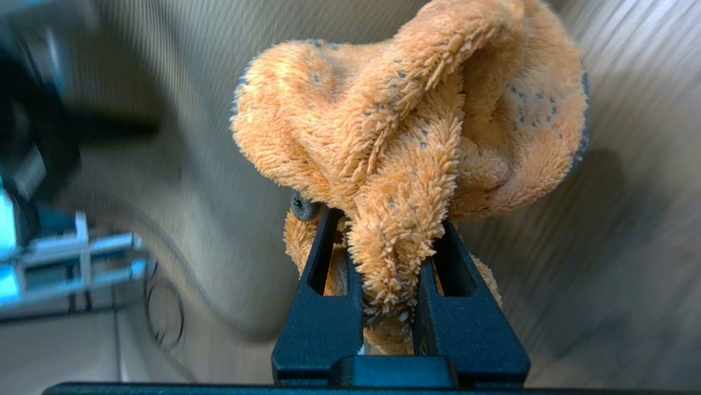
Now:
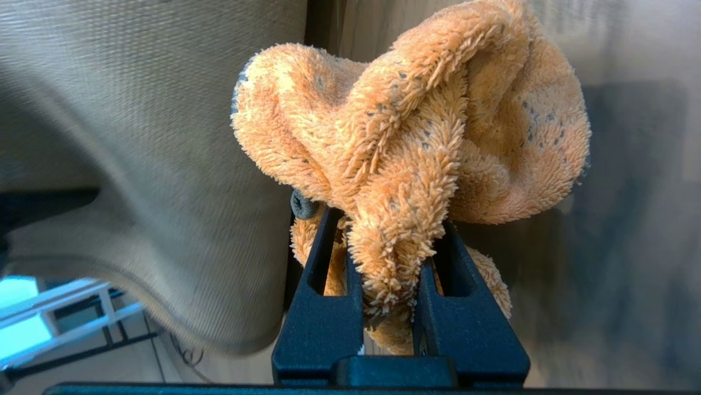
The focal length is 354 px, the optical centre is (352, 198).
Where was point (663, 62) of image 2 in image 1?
out of view
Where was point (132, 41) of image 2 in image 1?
out of view
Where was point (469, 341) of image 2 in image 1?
on the gripper
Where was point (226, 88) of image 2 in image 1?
hidden
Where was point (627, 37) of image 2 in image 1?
out of view
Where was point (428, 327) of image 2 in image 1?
on the gripper
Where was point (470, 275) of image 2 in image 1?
on the gripper
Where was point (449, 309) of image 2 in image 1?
on the gripper
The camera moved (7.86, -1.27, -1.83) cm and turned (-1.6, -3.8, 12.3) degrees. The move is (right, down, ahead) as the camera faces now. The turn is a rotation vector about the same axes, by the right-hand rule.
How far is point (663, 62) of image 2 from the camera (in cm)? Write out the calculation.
Same point in image 1: out of view, so can't triangulate
Depth ~ 11.5 cm
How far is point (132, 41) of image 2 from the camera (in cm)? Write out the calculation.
Same point in image 1: out of view, so can't triangulate
Depth ~ 16.2 cm
